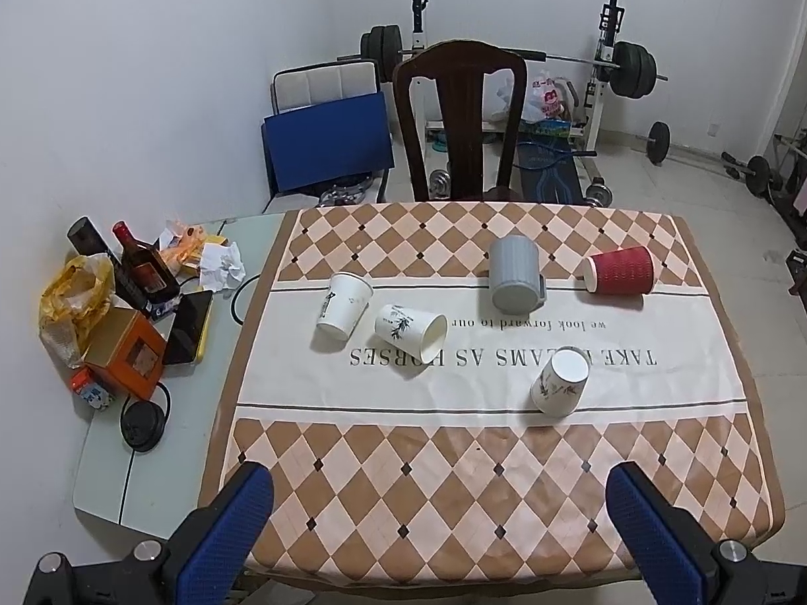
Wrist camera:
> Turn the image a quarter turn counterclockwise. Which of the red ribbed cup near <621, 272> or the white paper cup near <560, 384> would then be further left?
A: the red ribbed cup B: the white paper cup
A
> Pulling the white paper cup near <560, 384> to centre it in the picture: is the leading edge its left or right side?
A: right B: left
B
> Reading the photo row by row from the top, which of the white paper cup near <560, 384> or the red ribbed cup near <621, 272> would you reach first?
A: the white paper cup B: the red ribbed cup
B
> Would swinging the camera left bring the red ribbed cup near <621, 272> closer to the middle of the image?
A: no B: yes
A
